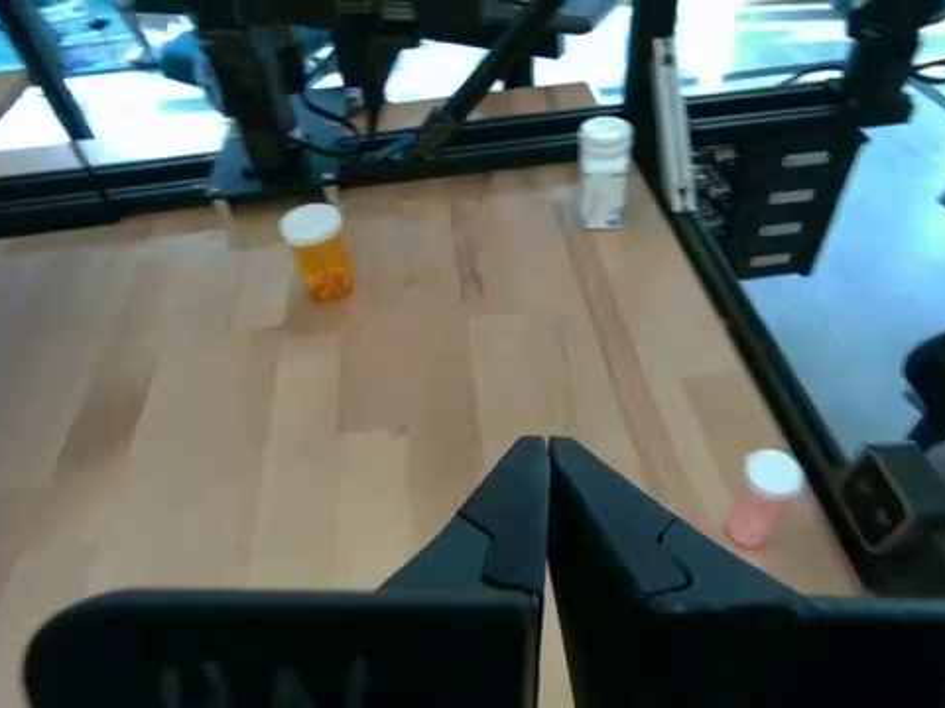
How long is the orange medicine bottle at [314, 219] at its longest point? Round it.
Roughly 0.08 meters
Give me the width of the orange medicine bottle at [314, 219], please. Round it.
Roughly 0.04 meters
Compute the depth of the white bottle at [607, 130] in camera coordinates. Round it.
Roughly 0.51 meters
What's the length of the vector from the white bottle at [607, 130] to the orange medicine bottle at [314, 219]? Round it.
Roughly 0.24 meters
